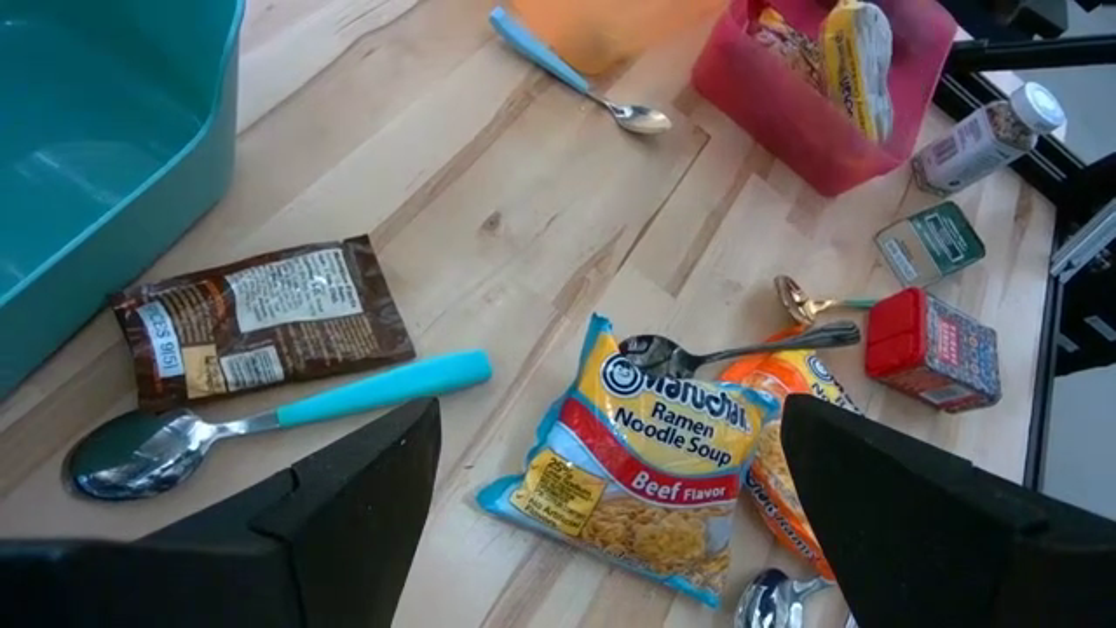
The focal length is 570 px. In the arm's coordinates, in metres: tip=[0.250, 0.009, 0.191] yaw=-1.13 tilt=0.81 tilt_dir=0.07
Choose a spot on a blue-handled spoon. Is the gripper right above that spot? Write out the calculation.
Blue-handled spoon: pixel (278, 419)
Going straight down, the gripper lands at: (442, 502)
Gap right in the picture ≈ -0.081 m
Gap up in the picture ≈ 0.034 m
Picture right, in the arm's axes = (cos(yaw), sin(yaw)) = (cos(-1.13), sin(-1.13)) = (0.427, -0.904)
Picture up, in the arm's axes = (-sin(yaw), cos(yaw)) = (0.904, 0.427)
Move = gap right × picture right + gap up × picture up = -0.081 × (0.427, -0.904) + 0.034 × (0.904, 0.427) = (-0.004, 0.088) m
Goal = tip + move = (0.250, 0.009) + (-0.004, 0.088) = (0.246, 0.097) m
Distance to move = √((-0.004)² + 0.088²) = 0.088 m
Lined up (within 0.02 m)? 0.088 ≥ 0.02, so no
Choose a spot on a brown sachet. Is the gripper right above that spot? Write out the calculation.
Brown sachet: pixel (262, 314)
Going straight down, the gripper lands at: (442, 502)
Gap right in the picture ≈ -0.097 m
Gap up in the picture ≈ 0.083 m
Picture right, in the arm's axes = (cos(yaw), sin(yaw)) = (cos(-1.13), sin(-1.13)) = (0.427, -0.904)
Picture up, in the arm's axes = (-sin(yaw), cos(yaw)) = (0.904, 0.427)
Move = gap right × picture right + gap up × picture up = -0.097 × (0.427, -0.904) + 0.083 × (0.904, 0.427) = (0.034, 0.123) m
Goal = tip + move = (0.250, 0.009) + (0.034, 0.123) = (0.284, 0.132) m
Distance to move = √(0.034² + 0.123²) = 0.128 m
Lined up (within 0.02 m)? 0.128 ≥ 0.02, so no
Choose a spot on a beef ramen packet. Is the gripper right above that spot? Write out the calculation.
Beef ramen packet: pixel (654, 456)
Going straight down, the gripper lands at: (442, 502)
Gap right in the picture ≈ 0.093 m
Gap up in the picture ≈ 0.020 m
Picture right, in the arm's axes = (cos(yaw), sin(yaw)) = (cos(-1.13), sin(-1.13)) = (0.427, -0.904)
Picture up, in the arm's axes = (-sin(yaw), cos(yaw)) = (0.904, 0.427)
Move = gap right × picture right + gap up × picture up = 0.093 × (0.427, -0.904) + 0.020 × (0.904, 0.427) = (0.058, -0.076) m
Goal = tip + move = (0.250, 0.009) + (0.058, -0.076) = (0.308, -0.067) m
Distance to move = √(0.058² + (-0.076)²) = 0.096 m
Lined up (within 0.02 m)? 0.096 ≥ 0.02, so no
